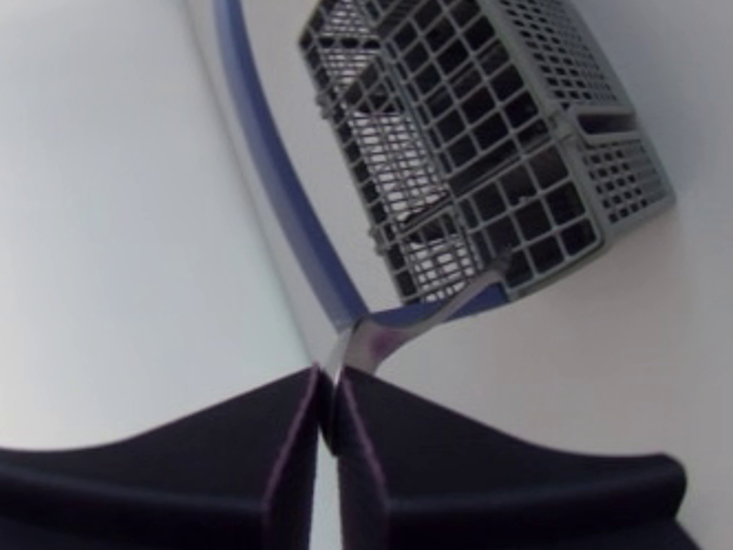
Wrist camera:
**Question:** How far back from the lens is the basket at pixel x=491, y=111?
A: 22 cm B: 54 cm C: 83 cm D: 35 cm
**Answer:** A: 22 cm

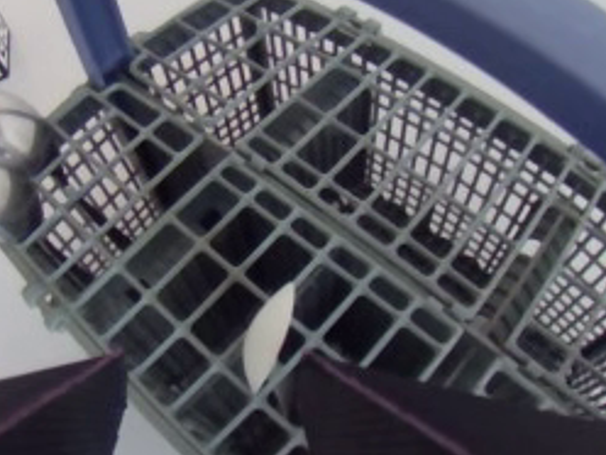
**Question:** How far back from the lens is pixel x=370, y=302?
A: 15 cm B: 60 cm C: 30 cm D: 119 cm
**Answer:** A: 15 cm

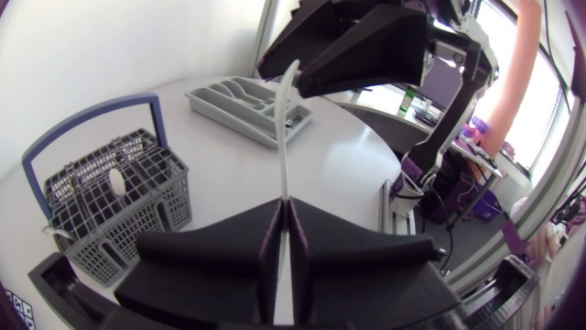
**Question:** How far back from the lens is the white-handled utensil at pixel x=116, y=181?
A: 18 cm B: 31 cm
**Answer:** A: 18 cm

